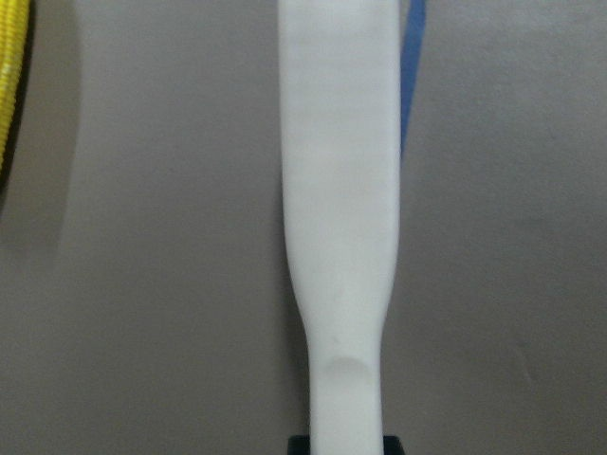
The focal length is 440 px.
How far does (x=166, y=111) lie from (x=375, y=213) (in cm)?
18.4

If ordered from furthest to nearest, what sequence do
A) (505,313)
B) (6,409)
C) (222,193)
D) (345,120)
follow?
(6,409)
(222,193)
(505,313)
(345,120)

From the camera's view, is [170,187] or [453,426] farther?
[170,187]

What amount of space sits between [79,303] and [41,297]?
29mm

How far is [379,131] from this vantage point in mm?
129

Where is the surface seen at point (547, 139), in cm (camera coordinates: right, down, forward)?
(11.7, -4.2, 21.2)

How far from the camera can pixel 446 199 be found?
8.71 inches

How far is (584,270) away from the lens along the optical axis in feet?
0.668

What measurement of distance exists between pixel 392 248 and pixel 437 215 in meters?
0.098

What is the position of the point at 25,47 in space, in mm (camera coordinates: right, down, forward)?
(-190, -121, 296)

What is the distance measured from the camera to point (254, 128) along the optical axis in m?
0.250

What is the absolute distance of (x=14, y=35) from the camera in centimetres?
27.6

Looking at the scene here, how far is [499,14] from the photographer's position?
221mm

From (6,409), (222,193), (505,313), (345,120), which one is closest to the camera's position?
(345,120)

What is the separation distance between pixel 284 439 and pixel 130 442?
9.4 cm

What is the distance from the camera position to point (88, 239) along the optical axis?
10.68 inches

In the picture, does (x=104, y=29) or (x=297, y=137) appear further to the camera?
(x=104, y=29)

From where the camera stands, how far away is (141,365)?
0.256 m

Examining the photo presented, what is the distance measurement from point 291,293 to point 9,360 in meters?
0.192

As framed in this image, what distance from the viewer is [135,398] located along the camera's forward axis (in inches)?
10.03

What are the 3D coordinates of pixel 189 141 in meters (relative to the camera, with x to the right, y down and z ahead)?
(-0.068, -0.050, 0.259)

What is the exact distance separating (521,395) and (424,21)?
193 mm

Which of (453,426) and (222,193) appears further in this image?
(222,193)
